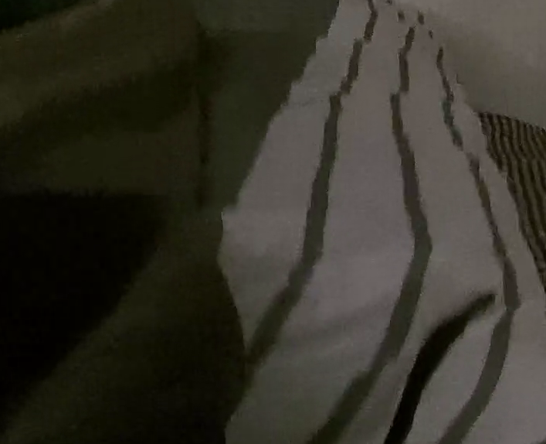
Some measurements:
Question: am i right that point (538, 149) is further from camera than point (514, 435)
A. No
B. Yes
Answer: B

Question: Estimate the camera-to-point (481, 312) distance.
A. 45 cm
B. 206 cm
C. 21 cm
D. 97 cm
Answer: C

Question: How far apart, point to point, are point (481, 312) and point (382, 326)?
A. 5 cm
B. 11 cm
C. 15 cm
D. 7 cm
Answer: A

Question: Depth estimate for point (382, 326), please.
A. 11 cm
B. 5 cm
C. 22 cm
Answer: C

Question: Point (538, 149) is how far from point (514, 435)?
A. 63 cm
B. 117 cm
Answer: A

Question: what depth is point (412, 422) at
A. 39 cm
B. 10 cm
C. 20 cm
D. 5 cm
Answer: C

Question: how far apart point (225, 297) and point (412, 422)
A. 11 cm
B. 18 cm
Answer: A

